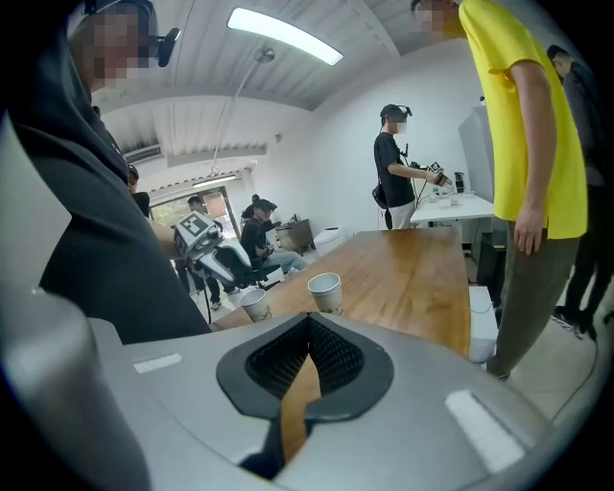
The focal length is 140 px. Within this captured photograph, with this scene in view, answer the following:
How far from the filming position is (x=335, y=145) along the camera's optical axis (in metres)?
2.101

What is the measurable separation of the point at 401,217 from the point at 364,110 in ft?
5.509

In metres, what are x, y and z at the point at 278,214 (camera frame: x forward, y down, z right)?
(3.961, -0.751, -0.851)

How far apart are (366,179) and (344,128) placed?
895mm

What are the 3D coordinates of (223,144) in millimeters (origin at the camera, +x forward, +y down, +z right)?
(2487, -2067, -1836)

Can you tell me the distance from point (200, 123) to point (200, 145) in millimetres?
692

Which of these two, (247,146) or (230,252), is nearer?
(230,252)

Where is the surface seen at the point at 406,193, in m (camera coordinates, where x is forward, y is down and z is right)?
(1.067, -0.408, 0.824)

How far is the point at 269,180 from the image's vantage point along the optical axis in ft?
12.347

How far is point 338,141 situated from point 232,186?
146.51 inches

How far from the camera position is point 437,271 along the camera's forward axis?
33.2 centimetres

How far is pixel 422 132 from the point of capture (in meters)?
1.205

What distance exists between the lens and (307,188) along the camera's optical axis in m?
2.867

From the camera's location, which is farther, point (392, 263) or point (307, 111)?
point (307, 111)

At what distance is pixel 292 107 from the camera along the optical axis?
186.5 cm

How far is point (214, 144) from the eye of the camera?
234.9cm

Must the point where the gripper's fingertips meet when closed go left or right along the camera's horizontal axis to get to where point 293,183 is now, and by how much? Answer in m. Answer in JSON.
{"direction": "left", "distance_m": 0.356}

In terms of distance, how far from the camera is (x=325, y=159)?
2336 millimetres

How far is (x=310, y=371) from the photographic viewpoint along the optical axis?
20.5 centimetres

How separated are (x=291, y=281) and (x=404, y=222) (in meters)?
1.135

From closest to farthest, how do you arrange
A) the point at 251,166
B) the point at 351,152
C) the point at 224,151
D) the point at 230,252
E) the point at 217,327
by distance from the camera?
the point at 230,252 → the point at 217,327 → the point at 351,152 → the point at 224,151 → the point at 251,166

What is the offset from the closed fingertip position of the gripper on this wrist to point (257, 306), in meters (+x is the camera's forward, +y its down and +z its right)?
(0.228, 0.110, -0.122)

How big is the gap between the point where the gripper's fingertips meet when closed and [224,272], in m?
0.249

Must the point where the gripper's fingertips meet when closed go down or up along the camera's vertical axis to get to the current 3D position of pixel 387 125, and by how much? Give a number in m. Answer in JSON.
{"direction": "up", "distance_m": 1.037}

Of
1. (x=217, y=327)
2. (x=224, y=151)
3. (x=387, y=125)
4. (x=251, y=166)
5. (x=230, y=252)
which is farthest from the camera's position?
(x=251, y=166)

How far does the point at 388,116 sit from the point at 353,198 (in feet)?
4.576

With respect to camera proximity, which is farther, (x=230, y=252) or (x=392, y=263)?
(x=392, y=263)
